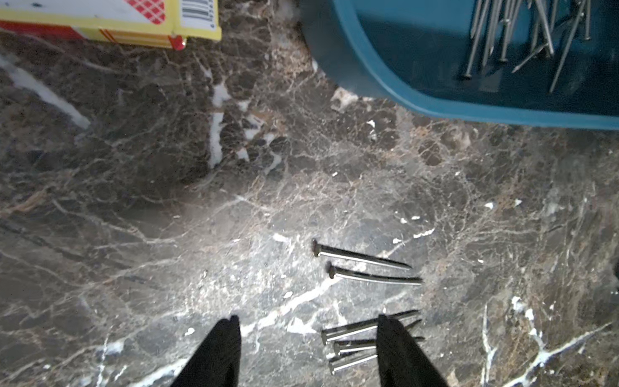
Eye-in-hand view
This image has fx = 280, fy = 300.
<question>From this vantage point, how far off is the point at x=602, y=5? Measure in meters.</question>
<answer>The point at x=602, y=5 lies at roughly 0.187 m from the camera.</answer>
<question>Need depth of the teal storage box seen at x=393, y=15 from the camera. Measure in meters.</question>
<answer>The range from the camera to the teal storage box seen at x=393, y=15 is 0.150 m.</answer>
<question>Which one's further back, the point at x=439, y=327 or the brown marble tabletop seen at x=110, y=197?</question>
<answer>Of the point at x=439, y=327 and the brown marble tabletop seen at x=110, y=197, the more remote from the camera is the point at x=439, y=327.</answer>
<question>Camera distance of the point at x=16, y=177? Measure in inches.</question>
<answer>Along the camera's viewing axis, the point at x=16, y=177 is 4.6 in out.</answer>
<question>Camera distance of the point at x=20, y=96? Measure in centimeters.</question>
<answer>The estimated depth of the point at x=20, y=96 from the camera is 11.2 cm.</answer>
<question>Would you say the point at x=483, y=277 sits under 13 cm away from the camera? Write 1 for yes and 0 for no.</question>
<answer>0</answer>
